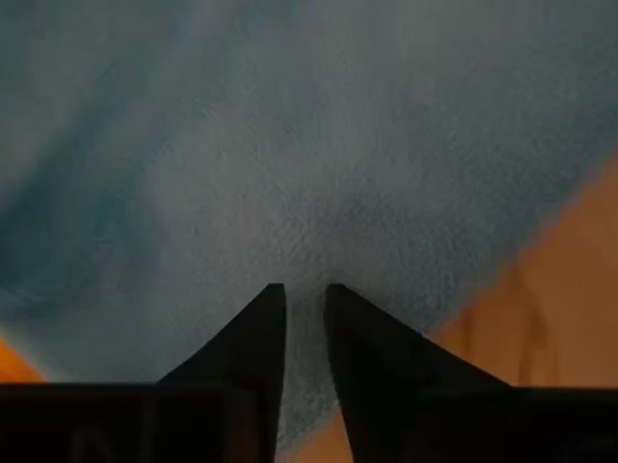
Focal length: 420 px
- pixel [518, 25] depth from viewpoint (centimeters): 10.5
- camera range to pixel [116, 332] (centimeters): 12.5
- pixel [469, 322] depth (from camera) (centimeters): 11.1
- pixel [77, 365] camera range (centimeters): 12.7
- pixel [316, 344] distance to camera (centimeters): 11.5
